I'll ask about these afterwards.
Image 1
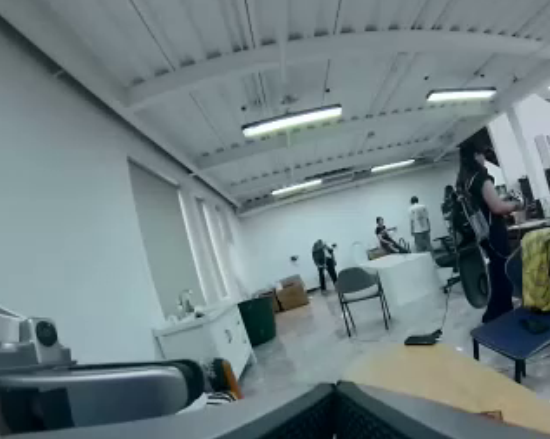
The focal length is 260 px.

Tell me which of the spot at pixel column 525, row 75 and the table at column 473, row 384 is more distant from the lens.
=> The spot at pixel column 525, row 75.
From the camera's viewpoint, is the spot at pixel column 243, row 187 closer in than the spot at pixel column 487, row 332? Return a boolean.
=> False
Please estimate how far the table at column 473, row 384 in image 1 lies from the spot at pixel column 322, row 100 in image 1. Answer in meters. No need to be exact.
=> 3.4 m.
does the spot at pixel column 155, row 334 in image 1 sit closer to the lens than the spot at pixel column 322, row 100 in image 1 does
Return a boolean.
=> True
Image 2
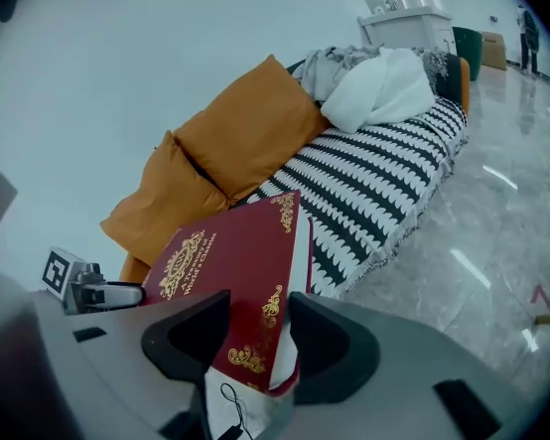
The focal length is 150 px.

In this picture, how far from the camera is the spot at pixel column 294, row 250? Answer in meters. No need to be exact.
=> 0.1 m.
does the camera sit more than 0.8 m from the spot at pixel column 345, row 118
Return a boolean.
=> False
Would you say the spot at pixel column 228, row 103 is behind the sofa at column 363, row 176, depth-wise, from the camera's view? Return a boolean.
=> True
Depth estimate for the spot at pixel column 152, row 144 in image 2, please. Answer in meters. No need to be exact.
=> 0.5 m.
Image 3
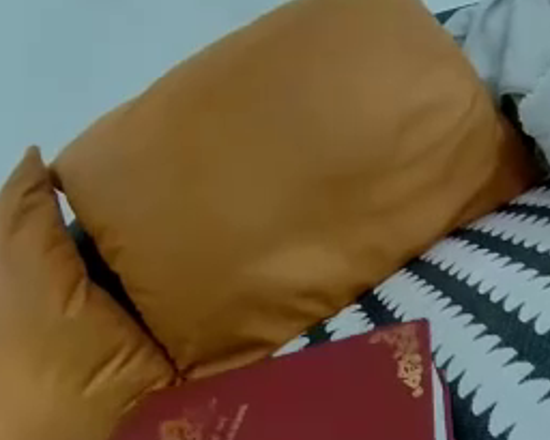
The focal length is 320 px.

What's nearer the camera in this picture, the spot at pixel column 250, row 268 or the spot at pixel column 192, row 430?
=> The spot at pixel column 192, row 430.
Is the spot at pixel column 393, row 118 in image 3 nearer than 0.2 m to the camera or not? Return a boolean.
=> False
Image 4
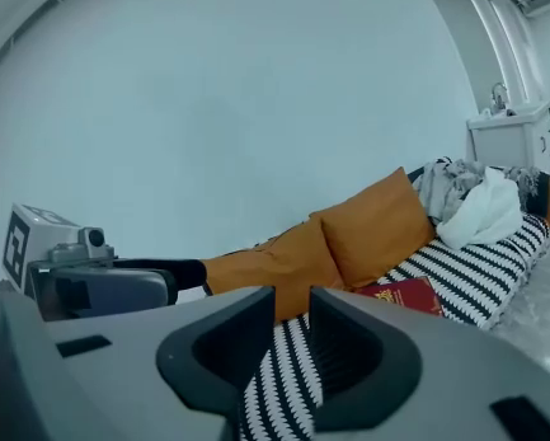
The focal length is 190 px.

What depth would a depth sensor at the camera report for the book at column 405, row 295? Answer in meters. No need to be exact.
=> 0.5 m.
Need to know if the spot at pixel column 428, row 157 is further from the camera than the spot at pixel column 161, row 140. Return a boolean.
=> True
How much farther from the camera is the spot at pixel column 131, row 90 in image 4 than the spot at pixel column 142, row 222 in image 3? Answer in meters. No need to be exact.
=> 0.3 m.
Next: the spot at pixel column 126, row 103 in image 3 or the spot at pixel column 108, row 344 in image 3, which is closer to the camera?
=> The spot at pixel column 108, row 344 in image 3.
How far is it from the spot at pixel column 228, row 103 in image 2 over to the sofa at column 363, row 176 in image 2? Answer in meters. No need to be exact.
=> 0.5 m.
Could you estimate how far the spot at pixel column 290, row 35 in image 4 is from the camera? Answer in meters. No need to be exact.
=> 0.7 m.
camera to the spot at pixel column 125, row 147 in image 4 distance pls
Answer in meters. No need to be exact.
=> 0.7 m.
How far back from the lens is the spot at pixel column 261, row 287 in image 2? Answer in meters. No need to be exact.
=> 0.1 m.
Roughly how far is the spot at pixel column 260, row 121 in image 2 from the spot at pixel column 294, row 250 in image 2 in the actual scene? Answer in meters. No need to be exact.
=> 0.5 m.
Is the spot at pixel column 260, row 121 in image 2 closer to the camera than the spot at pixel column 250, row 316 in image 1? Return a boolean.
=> True
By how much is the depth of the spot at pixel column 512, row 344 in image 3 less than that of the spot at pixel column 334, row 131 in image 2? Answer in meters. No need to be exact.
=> 0.3 m.
